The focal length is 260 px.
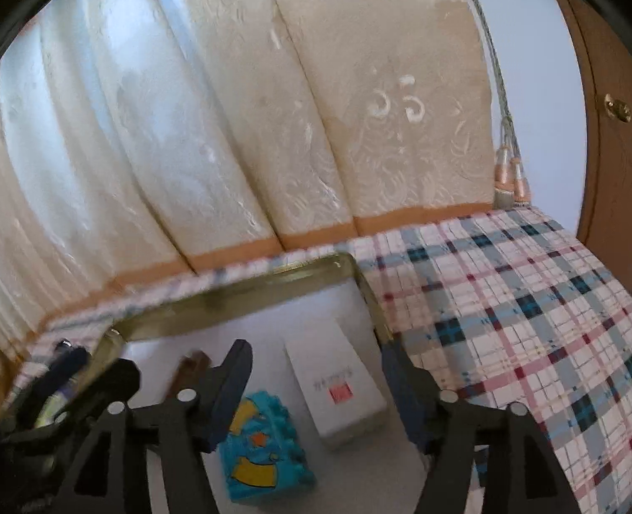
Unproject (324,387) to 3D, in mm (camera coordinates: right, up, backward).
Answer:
(5, -75, -135)

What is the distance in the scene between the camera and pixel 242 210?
300 mm

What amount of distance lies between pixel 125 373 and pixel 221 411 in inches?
2.33

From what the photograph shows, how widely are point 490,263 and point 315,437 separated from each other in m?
0.228

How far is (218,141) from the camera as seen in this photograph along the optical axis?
24.8 centimetres

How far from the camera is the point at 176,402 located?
6.4 centimetres

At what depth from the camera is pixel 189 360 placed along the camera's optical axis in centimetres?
18.9

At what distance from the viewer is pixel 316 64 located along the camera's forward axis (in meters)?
0.201

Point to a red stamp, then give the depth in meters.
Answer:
(338, 391), 0.130 meters

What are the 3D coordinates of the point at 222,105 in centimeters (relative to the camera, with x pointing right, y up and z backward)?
(-10.1, 16.7, -23.4)

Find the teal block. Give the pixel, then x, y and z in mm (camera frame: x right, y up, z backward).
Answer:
(262, 446), at (-28, -98, -105)

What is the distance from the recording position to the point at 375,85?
209 millimetres

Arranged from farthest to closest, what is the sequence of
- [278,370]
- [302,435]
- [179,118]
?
[179,118]
[278,370]
[302,435]

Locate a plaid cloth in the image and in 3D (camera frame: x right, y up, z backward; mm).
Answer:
(522, 324), at (168, -50, -153)

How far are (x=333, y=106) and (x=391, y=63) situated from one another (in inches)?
3.04

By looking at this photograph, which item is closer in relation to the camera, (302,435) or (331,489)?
(331,489)

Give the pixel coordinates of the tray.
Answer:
(237,298)

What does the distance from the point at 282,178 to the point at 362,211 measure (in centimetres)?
10.1

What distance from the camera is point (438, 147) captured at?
0.250 m

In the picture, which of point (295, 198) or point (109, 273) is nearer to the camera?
point (295, 198)

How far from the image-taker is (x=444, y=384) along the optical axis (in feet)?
0.466
